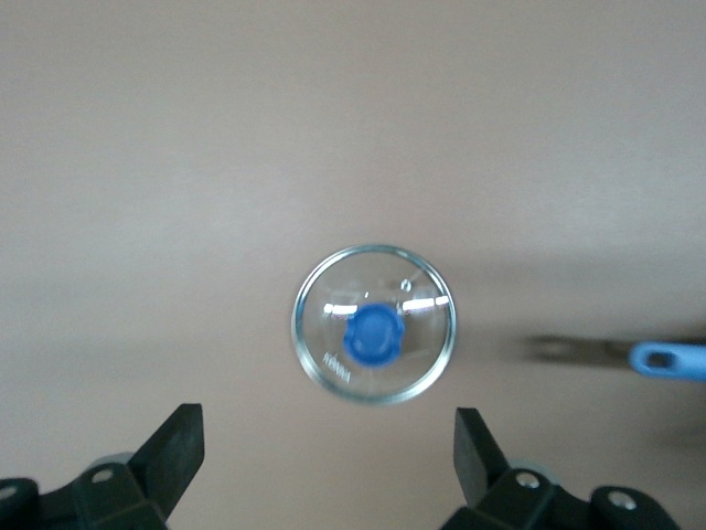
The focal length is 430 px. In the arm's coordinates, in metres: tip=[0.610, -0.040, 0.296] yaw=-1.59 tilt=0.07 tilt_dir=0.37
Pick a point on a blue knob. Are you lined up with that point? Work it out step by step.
Blue knob: pixel (376, 326)
Spot straight below the gripper: (352, 330)
Gap right in the image ≈ 0.022 m
Gap up in the image ≈ 0.003 m
Image right, in the arm's axes = (cos(yaw), sin(yaw)) = (cos(-1.59), sin(-1.59)) = (-0.019, -1.000)
Image up, in the arm's axes = (-sin(yaw), cos(yaw)) = (1.000, -0.019)
Move = gap right · image right + gap up · image up = 0.022 · (-0.019, -1.000) + 0.003 · (1.000, -0.019) = (0.003, -0.022) m
Target = tip + move = (0.610, -0.040) + (0.003, -0.022) = (0.613, -0.062) m
Distance to move = √(0.003² + (-0.022)²) = 0.022 m
Lined up (within 0.02 m)? 0.022 ≥ 0.02, so no
